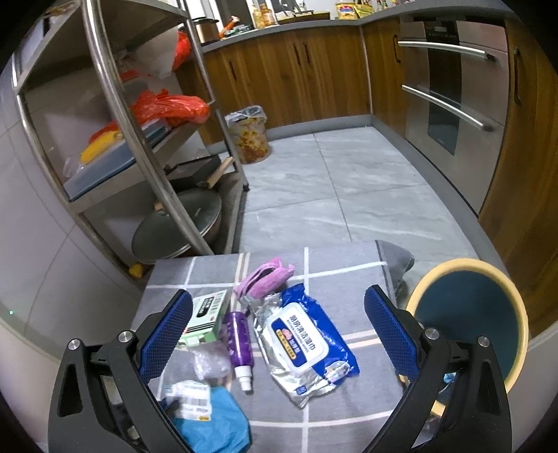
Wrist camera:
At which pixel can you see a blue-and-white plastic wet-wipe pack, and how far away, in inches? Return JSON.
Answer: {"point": [303, 343], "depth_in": 10.0}
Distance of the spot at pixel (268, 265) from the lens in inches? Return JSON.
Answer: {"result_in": 13.0}
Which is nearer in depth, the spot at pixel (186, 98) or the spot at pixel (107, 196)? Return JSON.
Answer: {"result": "spot at pixel (107, 196)"}
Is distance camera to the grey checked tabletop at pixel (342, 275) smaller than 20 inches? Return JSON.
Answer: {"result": true}
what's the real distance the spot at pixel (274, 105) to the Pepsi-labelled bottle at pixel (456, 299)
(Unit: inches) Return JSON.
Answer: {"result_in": null}
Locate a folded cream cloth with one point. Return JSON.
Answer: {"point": null}
